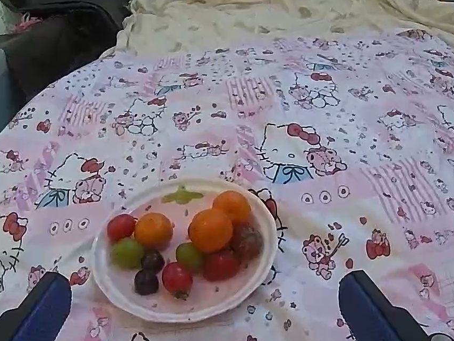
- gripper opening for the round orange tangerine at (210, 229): 4 cm.
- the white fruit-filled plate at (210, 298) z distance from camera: 30 cm.
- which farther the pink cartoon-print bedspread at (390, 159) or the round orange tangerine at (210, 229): The pink cartoon-print bedspread.
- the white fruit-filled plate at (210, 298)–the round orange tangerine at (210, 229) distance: 7 cm.
